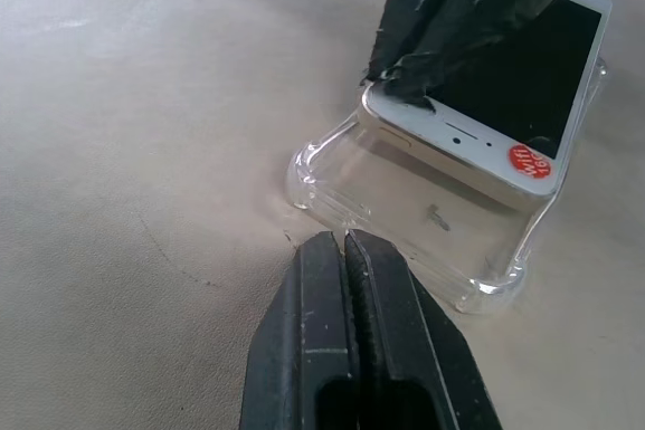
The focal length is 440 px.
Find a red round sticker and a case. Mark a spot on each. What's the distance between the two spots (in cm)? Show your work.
Red round sticker: at (530, 164), depth ≈ 10.7 cm
Case: at (468, 245), depth ≈ 11.3 cm
Offset in the image plane ≈ 2.4 cm
Depth offset = 11.3 − 10.7 = 0.6 cm
Straight-line distance = √(offset in the image plane² + depth offset²) = √(2.4² + 0.6²) = 2.5 cm
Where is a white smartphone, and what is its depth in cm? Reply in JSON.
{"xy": [498, 133], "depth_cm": 11.2}
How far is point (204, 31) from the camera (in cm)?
14.0
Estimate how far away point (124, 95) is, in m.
0.122
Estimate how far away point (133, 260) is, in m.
0.097
